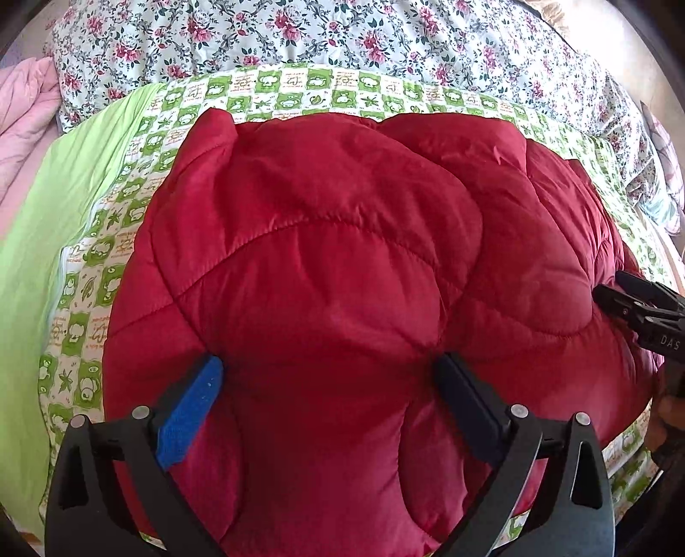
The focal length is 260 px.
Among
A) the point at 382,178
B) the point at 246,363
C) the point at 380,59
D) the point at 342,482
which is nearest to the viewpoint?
the point at 342,482

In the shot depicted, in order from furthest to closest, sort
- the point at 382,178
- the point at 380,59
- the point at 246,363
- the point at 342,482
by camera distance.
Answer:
1. the point at 380,59
2. the point at 382,178
3. the point at 246,363
4. the point at 342,482

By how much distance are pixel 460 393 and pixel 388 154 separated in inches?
5.13

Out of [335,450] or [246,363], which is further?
[246,363]

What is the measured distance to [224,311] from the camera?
0.333 feet

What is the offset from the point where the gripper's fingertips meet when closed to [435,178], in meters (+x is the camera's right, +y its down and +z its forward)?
(0.059, -0.092, 0.001)

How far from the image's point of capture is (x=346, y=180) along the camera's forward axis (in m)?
0.120

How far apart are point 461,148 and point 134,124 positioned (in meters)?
0.456

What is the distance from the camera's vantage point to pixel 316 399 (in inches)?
3.59

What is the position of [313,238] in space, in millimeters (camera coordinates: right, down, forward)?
(-6, -17, 104)

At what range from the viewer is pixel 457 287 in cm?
10.5

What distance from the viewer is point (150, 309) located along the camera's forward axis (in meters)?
0.101

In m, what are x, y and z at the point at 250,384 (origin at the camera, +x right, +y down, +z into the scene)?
(-0.033, 0.042, 0.099)

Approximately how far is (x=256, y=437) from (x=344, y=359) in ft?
0.155

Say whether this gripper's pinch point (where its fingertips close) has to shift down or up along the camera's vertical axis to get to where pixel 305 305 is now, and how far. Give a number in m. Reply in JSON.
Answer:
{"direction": "up", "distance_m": 0.026}

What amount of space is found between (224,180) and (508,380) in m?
0.173

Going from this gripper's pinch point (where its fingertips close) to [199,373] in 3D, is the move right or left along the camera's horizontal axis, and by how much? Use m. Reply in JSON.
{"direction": "left", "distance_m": 0.048}

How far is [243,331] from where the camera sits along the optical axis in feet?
0.325

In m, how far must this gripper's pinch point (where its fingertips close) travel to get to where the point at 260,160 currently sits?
0.107

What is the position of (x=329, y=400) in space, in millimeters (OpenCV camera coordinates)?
(0, 44, 91)

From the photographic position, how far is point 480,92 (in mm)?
348

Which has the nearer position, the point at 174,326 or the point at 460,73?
the point at 174,326

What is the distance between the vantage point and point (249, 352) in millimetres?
99

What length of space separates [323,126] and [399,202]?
85 millimetres

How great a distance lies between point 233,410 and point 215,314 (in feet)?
0.135

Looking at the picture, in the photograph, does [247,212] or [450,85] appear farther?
[450,85]

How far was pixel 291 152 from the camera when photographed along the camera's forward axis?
131 millimetres
